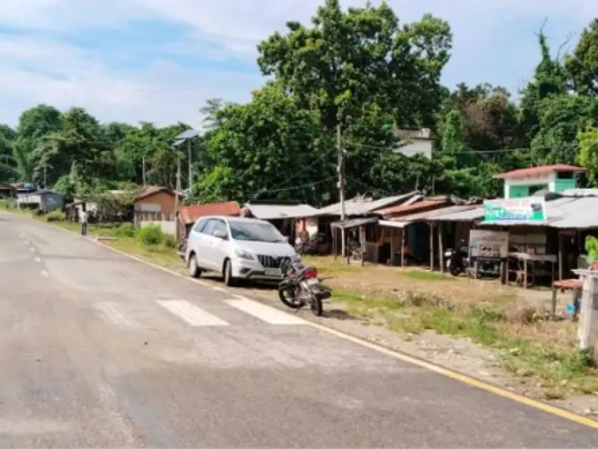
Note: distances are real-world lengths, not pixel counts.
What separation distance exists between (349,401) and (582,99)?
2182 inches

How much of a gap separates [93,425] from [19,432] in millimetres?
521

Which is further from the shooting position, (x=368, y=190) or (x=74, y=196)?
(x=74, y=196)

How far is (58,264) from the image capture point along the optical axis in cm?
2451

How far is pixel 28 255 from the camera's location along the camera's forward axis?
95.1 ft

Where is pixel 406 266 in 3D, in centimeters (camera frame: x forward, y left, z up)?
(3209, -441, -172)

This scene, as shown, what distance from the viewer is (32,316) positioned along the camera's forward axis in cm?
1231

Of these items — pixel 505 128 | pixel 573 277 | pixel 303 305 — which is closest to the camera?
pixel 303 305

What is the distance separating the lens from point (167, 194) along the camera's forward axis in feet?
211

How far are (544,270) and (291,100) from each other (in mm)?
25974

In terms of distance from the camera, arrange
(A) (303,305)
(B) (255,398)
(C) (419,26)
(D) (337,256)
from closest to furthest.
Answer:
1. (B) (255,398)
2. (A) (303,305)
3. (D) (337,256)
4. (C) (419,26)

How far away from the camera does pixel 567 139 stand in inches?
2243

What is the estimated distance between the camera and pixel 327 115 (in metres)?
52.0

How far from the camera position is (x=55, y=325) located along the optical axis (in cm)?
1127

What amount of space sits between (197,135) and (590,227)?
3494 centimetres

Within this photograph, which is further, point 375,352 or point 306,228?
point 306,228

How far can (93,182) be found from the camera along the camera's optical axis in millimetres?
74969

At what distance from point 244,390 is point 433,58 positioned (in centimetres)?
5330

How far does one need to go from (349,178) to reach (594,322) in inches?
1570

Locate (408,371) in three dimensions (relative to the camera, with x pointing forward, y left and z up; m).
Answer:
(8.22, -1.16, -1.55)

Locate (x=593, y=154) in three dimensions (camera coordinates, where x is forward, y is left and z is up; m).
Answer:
(45.70, -17.44, 4.15)

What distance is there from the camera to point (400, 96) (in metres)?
54.0

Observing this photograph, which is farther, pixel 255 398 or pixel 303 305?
pixel 303 305
